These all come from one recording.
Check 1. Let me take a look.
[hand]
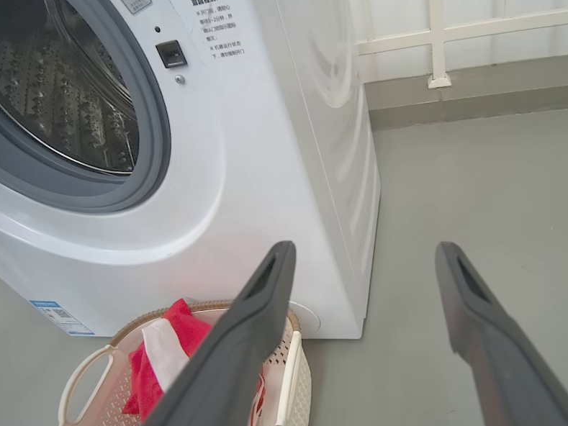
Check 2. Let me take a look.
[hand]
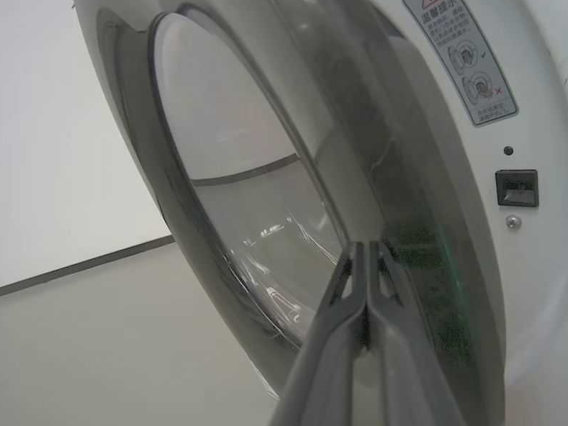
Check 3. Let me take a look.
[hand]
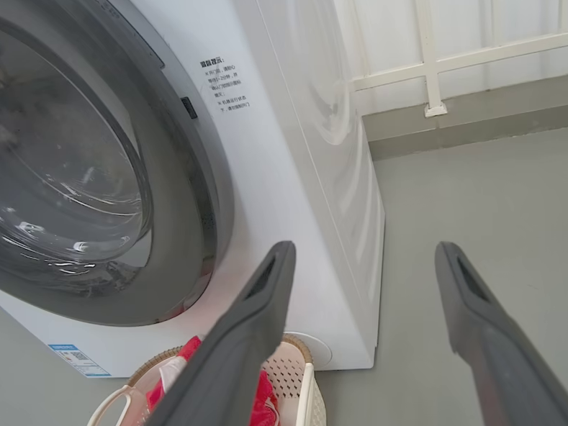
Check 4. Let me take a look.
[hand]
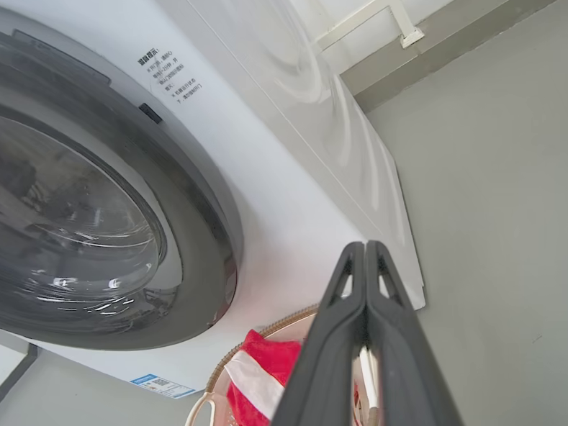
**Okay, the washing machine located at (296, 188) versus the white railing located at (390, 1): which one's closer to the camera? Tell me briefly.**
The washing machine is the nearer one.

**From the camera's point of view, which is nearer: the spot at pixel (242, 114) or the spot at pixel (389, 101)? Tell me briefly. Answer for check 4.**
Going with the spot at pixel (242, 114).

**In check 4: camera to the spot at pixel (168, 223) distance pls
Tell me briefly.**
The depth is 387 mm.

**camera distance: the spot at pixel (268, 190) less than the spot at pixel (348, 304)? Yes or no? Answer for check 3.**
yes

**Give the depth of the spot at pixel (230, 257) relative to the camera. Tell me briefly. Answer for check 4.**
408 mm or so.

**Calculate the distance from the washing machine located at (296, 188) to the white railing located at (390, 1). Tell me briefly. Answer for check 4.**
Straight line: 823 mm.

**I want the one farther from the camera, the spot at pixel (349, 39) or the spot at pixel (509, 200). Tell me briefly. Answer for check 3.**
The spot at pixel (349, 39) is deeper.

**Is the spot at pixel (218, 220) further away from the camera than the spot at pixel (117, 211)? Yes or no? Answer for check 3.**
no

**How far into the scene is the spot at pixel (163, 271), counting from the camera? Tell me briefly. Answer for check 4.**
Approximately 453 mm.

